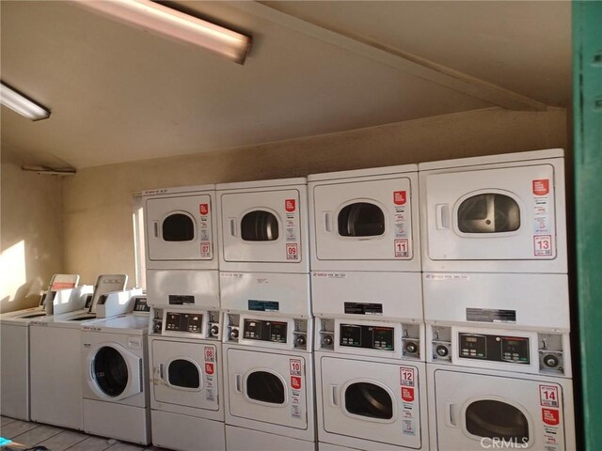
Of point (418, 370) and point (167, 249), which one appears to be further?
point (167, 249)

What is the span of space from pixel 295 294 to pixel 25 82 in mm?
2659

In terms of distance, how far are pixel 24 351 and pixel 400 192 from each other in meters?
3.69

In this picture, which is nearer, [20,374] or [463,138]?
[463,138]

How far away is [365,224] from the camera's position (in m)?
2.31

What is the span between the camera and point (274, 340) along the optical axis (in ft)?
8.33

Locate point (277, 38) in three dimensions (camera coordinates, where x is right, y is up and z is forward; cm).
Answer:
(-13, 108, 219)

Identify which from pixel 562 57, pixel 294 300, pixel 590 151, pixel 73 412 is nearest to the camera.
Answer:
pixel 590 151

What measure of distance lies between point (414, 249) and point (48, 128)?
3.62 m

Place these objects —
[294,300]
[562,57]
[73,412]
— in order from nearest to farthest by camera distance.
[562,57], [294,300], [73,412]

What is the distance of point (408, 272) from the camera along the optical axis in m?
2.16

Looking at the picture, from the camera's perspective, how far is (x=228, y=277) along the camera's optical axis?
8.73ft

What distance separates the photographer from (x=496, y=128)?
2.65 m

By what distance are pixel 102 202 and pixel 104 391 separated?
2.15 m

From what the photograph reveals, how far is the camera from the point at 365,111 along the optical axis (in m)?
2.82

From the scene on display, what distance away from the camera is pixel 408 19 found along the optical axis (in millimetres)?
1751

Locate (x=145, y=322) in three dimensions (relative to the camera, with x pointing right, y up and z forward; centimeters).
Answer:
(-142, -89, 344)

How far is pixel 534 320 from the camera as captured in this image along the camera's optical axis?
1.89m

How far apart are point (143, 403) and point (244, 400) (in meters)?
0.93

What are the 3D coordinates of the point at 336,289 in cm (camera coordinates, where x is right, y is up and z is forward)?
(22, -40, 236)

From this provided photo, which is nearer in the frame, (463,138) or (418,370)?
(418,370)

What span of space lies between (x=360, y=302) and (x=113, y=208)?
3.25 m

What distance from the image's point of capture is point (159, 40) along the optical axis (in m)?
2.33
